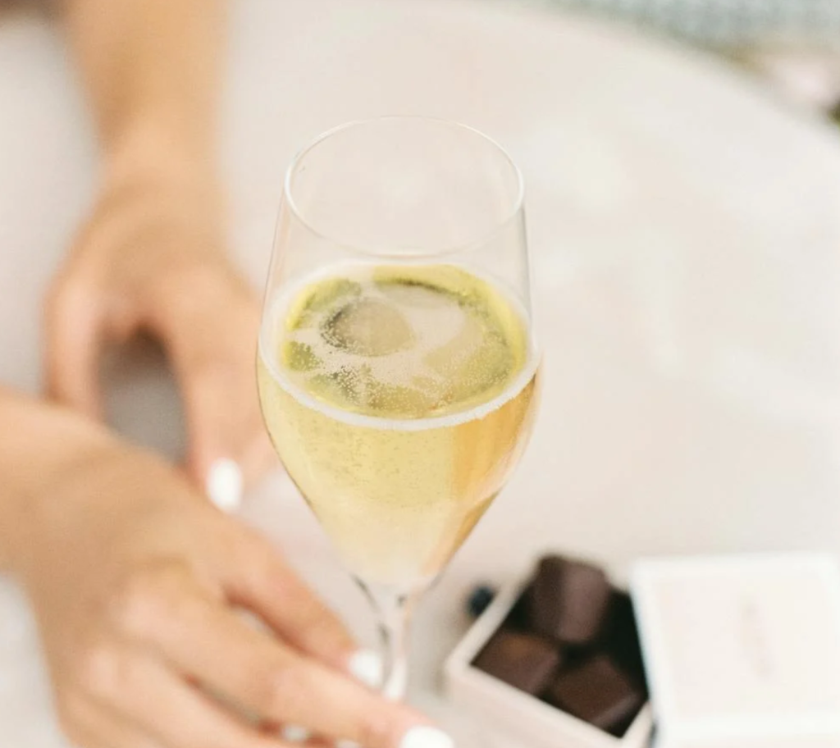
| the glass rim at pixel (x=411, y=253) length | 2.3 inches |
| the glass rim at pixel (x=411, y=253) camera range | 14.2 inches |
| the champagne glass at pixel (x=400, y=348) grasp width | 2.7 inches |
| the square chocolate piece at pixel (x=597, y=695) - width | 1.0 inches |
